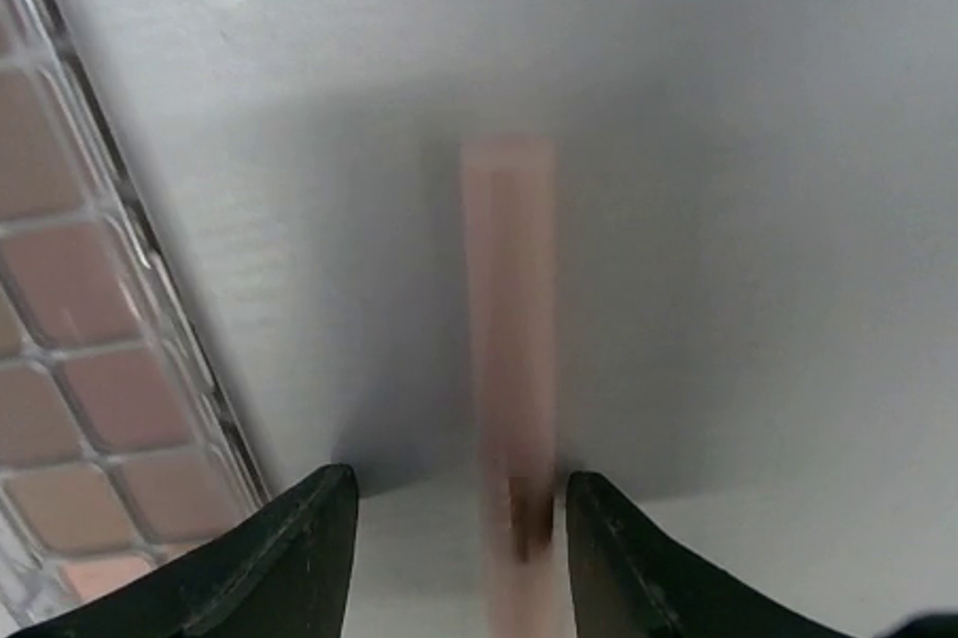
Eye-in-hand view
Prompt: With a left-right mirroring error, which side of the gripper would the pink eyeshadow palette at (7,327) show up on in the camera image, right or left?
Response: right

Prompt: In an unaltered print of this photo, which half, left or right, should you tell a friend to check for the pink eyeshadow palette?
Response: left

